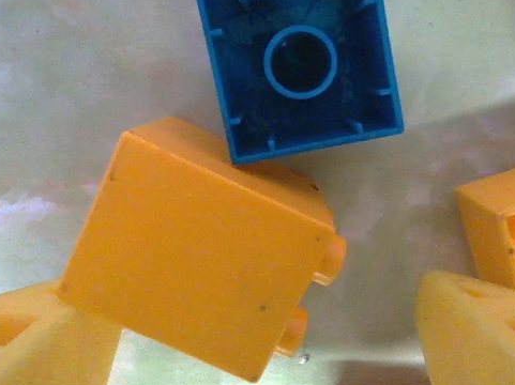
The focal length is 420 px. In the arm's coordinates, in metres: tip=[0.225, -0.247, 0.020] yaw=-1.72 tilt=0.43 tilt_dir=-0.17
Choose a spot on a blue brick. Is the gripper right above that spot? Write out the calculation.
Blue brick: pixel (299, 59)
Spot straight below the gripper: (269, 264)
Error right in the picture: about 0.006 m
Error up in the picture: about 0.046 m
Picture right, in the arm's axes = (cos(yaw), sin(yaw)) = (cos(-1.72), sin(-1.72)) = (-0.149, -0.989)
Picture up, in the arm's axes = (-sin(yaw), cos(yaw)) = (0.989, -0.149)
Move = error right * picture right + error up * picture up = 0.006 * (-0.149, -0.989) + 0.046 * (0.989, -0.149) = (0.045, -0.013) m
Target = tip + move = (0.225, -0.247) + (0.045, -0.013) = (0.270, -0.260) m
Distance to move = sqrt(0.045^2 + (-0.013)^2) = 0.047 m
Lined up (within 0.02 m)? 0.047 >= 0.02, so no
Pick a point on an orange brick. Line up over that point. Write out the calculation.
Orange brick: pixel (195, 246)
Spot straight below the gripper: (269, 264)
Error right in the picture: about -0.011 m
Error up in the picture: about 0.014 m
Picture right, in the arm's axes = (cos(yaw), sin(yaw)) = (cos(-1.72), sin(-1.72)) = (-0.149, -0.989)
Picture up, in the arm's axes = (-sin(yaw), cos(yaw)) = (0.989, -0.149)
Move = error right * picture right + error up * picture up = -0.011 * (-0.149, -0.989) + 0.014 * (0.989, -0.149) = (0.015, 0.009) m
Target = tip + move = (0.225, -0.247) + (0.015, 0.009) = (0.240, -0.238) m
Distance to move = sqrt(0.015^2 + 0.009^2) = 0.017 m
Lined up to begin with (within 0.02 m)? 0.017 < 0.02, so yes
